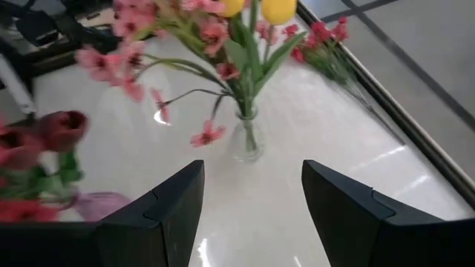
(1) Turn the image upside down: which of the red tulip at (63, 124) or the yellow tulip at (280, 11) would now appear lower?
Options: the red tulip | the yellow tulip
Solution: the yellow tulip
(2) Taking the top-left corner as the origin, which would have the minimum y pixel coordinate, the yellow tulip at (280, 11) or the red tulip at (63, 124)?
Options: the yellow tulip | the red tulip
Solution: the yellow tulip
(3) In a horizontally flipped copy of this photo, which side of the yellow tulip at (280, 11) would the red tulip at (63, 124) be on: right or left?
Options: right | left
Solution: right
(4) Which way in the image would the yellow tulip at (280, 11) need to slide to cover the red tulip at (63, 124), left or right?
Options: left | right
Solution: left
